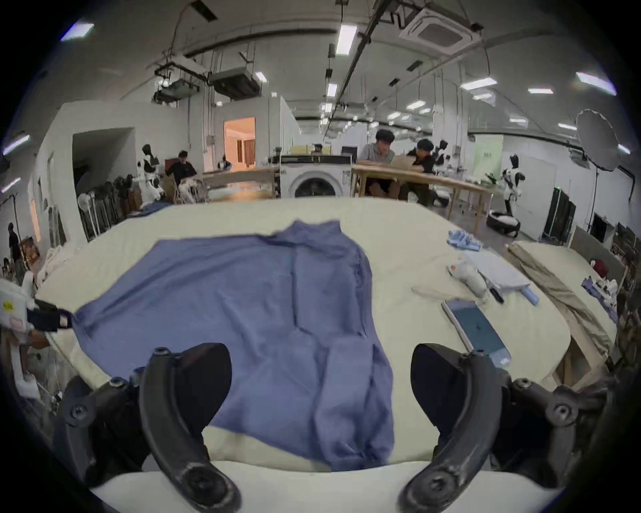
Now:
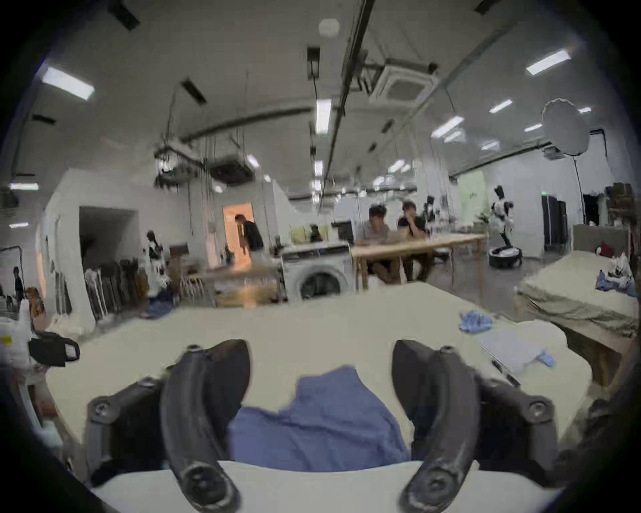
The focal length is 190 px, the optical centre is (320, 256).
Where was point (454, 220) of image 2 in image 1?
[462, 171]
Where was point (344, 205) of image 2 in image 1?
[352, 132]
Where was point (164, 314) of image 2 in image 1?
[155, 211]
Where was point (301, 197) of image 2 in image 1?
[309, 117]
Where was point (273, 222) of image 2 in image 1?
[275, 136]
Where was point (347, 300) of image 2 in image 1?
[340, 202]
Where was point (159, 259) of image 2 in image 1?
[153, 171]
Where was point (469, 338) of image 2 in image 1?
[456, 251]
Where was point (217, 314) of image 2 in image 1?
[209, 207]
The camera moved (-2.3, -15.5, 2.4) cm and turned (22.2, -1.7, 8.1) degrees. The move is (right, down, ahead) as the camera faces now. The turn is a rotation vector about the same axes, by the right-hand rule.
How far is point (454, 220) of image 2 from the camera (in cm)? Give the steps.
In image 1: (462, 171)
Lens distortion: too large to triangulate
Estimated depth: about 370.6 cm
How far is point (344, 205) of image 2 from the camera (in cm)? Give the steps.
In image 1: (352, 132)
Lens distortion: too large to triangulate
Estimated depth: about 865.2 cm
